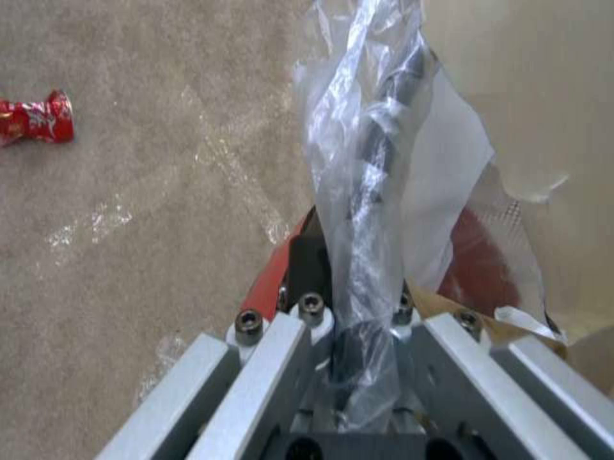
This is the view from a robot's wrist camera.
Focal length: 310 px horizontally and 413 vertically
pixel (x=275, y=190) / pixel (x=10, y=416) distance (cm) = 40.8
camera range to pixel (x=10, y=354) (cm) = 36.6
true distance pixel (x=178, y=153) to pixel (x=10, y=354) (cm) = 29.6
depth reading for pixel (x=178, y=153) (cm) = 52.6
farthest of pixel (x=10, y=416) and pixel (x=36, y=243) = pixel (x=36, y=243)
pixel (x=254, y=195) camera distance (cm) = 54.4
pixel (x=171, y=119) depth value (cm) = 54.7
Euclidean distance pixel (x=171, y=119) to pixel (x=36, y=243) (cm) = 24.3
